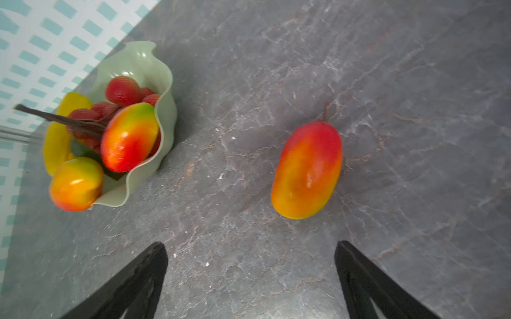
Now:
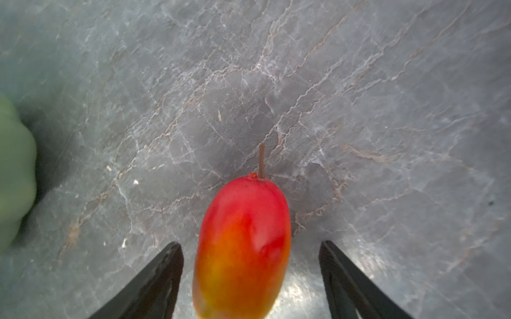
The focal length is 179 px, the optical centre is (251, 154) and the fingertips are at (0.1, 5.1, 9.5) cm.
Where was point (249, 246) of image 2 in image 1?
[313, 157]
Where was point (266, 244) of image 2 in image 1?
[325, 158]
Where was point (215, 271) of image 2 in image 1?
[289, 173]
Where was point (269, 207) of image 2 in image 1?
[329, 136]
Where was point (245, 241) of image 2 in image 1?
[311, 155]
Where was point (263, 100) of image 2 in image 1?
[326, 84]
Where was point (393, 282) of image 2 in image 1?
[426, 211]
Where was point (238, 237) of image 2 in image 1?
[306, 152]
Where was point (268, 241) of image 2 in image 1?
[327, 156]
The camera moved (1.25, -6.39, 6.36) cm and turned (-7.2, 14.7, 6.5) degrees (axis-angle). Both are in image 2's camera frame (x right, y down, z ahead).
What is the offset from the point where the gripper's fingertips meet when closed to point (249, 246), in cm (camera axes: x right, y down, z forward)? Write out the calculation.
Match in image 1: (313, 157)
Lens distortion: small
With the camera's turn undone = (313, 157) rotated by (7.2, -14.7, -6.5) degrees = (264, 131)
Disparity in y = 131 − 246 = -115 px
Pixels from centre = 131 − 154 = -23 px
Depth = (focal length × move down − pixels from centre × move ahead) / disparity = (179 × (-6.39) − (-23) × 6.36) / (-115) = (-1143.81 − (-146.28)) / (-115) = -997.53 / (-115) = 8.7 cm
Right of the camera ≈ -0.1 cm
Down from the camera ≈ 4.1 cm
From the fingertips = (right, down, depth) − fingertips = (-0.1, 4.1, 8.7) − (0.1, 5.1, 9.5) = (-0.2, -1.0, -0.8) cm
Would the fingertips close on that exact spot? maybe
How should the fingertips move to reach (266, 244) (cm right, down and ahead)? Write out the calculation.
Match in image 1: (325, 158)
Lens distortion: small
With the camera's turn undone = (325, 158) rotated by (7.2, -14.7, -6.5) degrees = (275, 130)
Disparity in y = 130 − 244 = -114 px
Pixels from centre = 130 − 154 = -24 px
Depth = (focal length × move down − pixels from centre × move ahead) / disparity = (179 × (-6.39) − (-24) × 6.36) / (-114) = (-1143.81 − (-152.64)) / (-114) = -991.17 / (-114) = 8.7 cm
Right of the camera ≈ 0.7 cm
Down from the camera ≈ 4.1 cm
From the fingertips = (right, down, depth) − fingertips = (0.7, 4.1, 8.7) − (0.1, 5.1, 9.5) = (0.6, -1.0, -0.8) cm
Would the fingertips close on that exact spot? maybe
